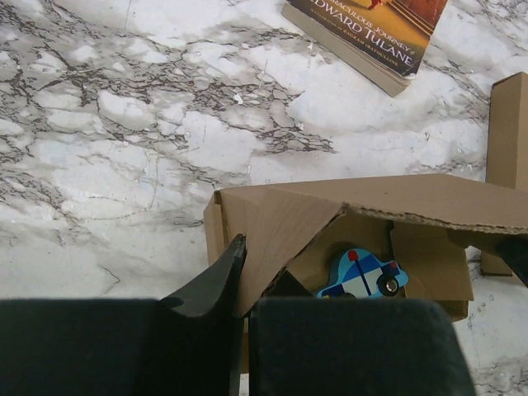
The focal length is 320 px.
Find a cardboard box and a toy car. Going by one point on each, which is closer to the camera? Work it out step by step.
Cardboard box: pixel (506, 167), depth ≈ 30.4 cm
Toy car: pixel (358, 275), depth ≈ 24.4 cm
Comparison: 24.4 < 30.4
Answer: toy car
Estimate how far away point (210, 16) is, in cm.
25.7
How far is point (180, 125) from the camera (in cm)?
23.8
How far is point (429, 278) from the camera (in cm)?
25.2
